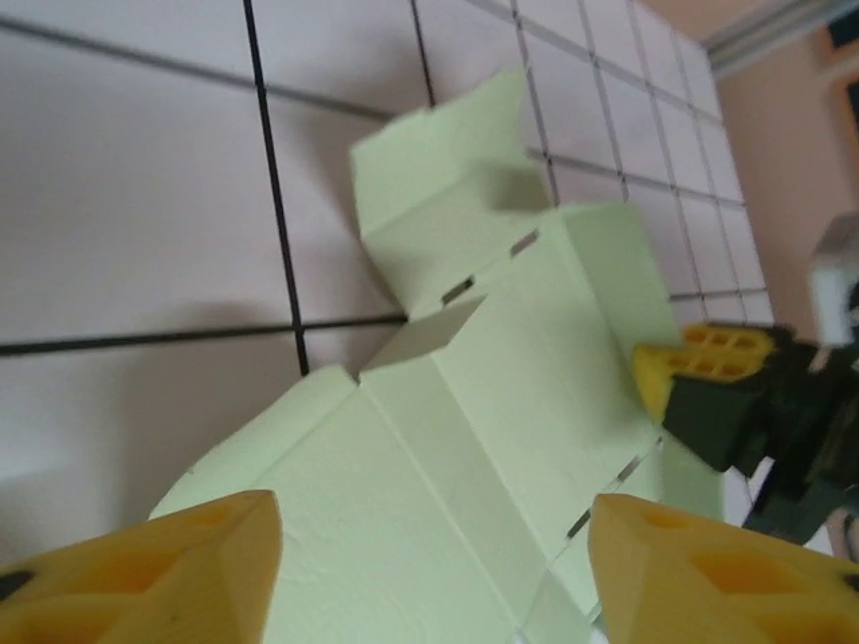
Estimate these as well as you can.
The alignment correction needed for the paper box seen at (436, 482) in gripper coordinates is 2 millimeters right and 93 millimeters down.
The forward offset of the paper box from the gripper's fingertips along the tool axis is 109 millimeters.
